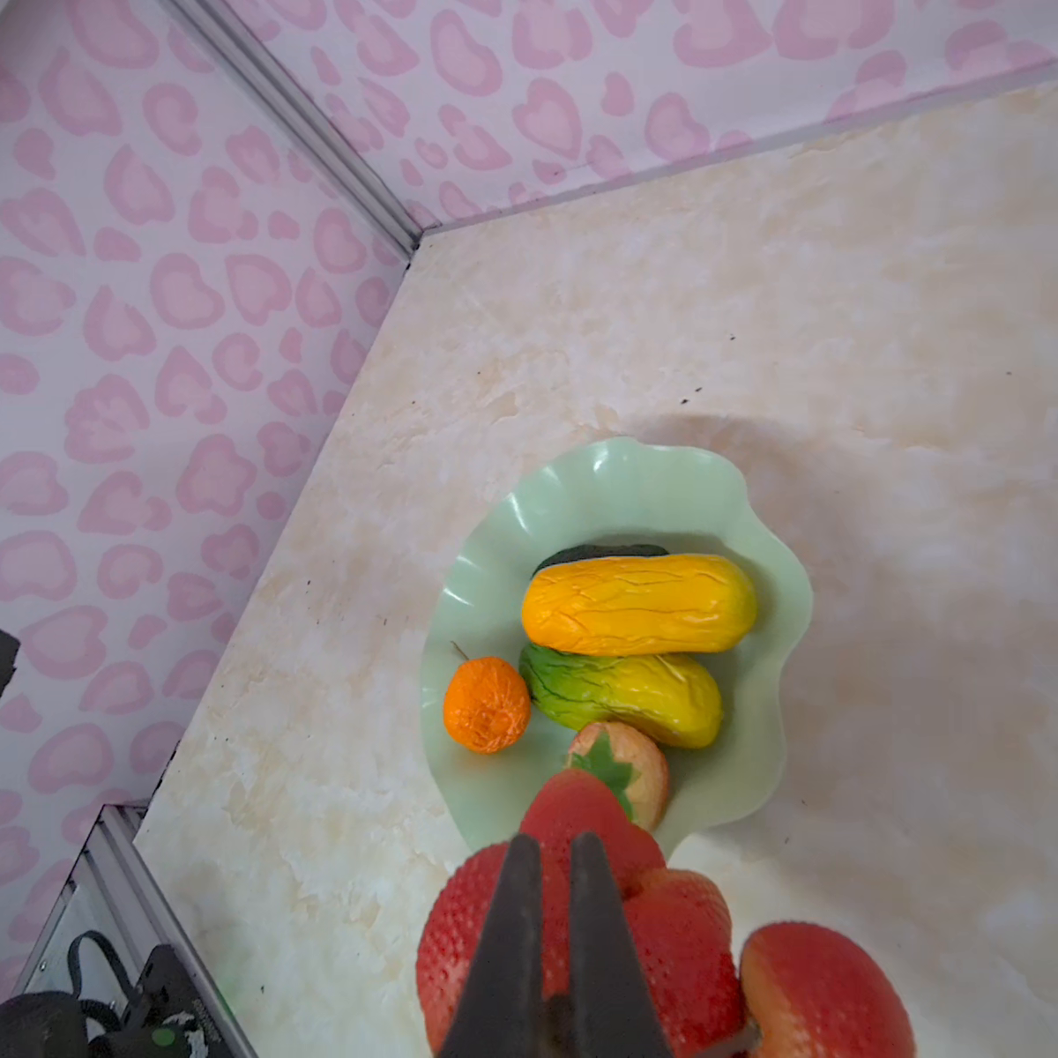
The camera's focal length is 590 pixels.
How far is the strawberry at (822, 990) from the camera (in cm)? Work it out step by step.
Actual size ≈ 3.0 cm
Edges: (743, 990), (893, 990)
Size in pixels = 893 - 743 = 150 px
Distance from the camera = focal length · actual size / size in pixels = 590 · 3.0 / 150 = 11.8 cm
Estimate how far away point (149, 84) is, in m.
0.58
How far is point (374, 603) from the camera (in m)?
0.52
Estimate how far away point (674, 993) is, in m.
0.11
